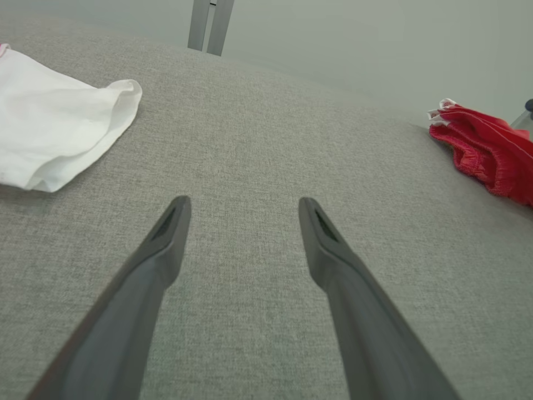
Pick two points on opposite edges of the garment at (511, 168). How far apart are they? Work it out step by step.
Actual size ≈ 7.3 cm
Opposite edges: (498, 196), (528, 134)
Size in pixels = sqrt((528 - 498)^2 + (196 - 134)^2) = 69 px
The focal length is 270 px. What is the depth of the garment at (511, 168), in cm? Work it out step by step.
Distance from the camera = focal length * actual size / size in pixels = 270 * 7.3 / 69 = 28.6 cm
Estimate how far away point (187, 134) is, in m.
0.209
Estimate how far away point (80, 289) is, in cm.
12.3
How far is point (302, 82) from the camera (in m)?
0.362
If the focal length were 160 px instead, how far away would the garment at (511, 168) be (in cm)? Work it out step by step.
Distance from the camera = focal length * actual size / size in pixels = 160 * 7.3 / 69 = 16.9 cm
